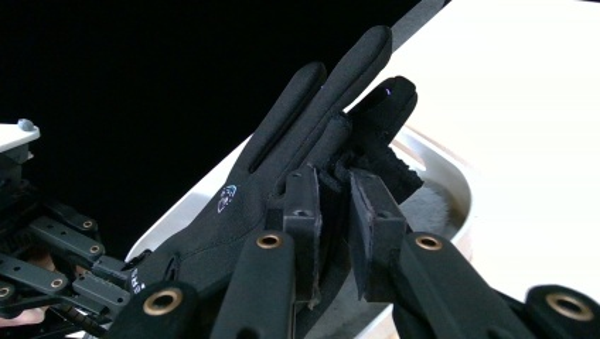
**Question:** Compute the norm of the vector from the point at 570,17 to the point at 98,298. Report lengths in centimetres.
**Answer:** ~48.3 cm

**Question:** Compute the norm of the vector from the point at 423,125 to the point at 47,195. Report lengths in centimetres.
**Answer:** ~34.1 cm

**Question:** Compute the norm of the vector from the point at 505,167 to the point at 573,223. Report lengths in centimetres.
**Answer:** ~6.4 cm

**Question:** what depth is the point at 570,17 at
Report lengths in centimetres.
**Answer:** It's 31.9 cm away.

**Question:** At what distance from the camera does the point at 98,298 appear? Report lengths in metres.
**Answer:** I'd say 0.175 m.

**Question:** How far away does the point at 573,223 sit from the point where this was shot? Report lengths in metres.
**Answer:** Its depth is about 0.226 m.

